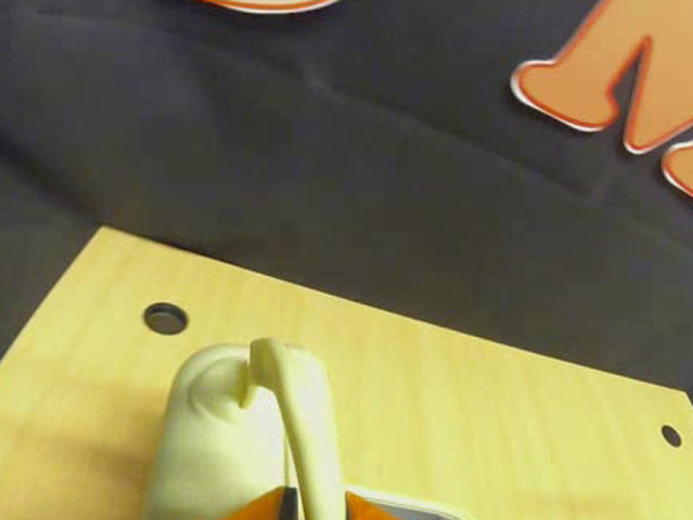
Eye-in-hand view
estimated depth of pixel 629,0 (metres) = 0.380
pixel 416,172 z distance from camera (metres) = 0.569
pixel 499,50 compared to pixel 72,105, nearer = pixel 499,50
